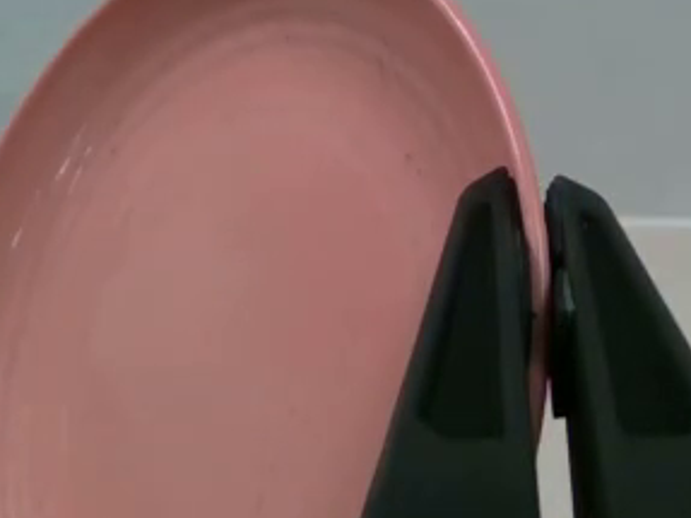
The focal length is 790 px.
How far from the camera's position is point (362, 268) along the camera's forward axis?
0.503 ft

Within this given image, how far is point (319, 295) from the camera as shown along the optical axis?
16.0 cm

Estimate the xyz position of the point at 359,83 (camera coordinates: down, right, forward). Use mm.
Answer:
(-35, 3, 157)

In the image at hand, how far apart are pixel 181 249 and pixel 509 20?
1.776 ft

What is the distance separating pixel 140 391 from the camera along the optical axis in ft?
0.605

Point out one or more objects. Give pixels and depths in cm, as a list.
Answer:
- plate (191, 295): 18.1 cm

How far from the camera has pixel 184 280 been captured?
0.183 m

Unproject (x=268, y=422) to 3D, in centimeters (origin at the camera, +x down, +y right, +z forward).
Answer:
(3.3, -1.5, 16.3)

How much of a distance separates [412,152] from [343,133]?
2.0cm

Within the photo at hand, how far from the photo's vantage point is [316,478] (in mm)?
153

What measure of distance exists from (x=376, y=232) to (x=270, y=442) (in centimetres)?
4.7

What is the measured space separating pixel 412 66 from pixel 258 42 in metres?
0.043

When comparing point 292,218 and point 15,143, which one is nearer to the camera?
point 292,218

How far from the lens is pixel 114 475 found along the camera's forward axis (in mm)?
183

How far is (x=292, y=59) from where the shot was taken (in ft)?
0.554

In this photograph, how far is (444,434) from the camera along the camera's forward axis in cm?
7.8

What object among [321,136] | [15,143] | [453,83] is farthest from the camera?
[15,143]

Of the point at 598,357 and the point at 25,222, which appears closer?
the point at 598,357
